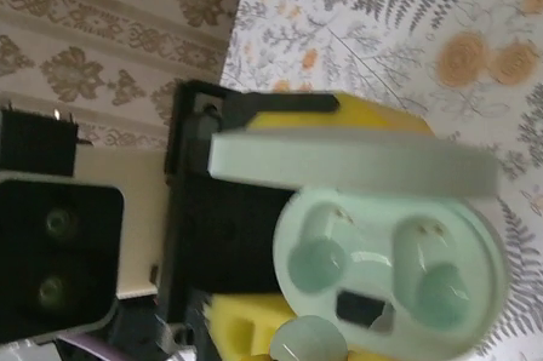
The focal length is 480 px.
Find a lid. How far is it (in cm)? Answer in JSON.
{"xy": [343, 159], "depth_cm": 7.4}
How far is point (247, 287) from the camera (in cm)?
16.5
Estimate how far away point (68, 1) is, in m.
0.561
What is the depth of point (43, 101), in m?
0.574
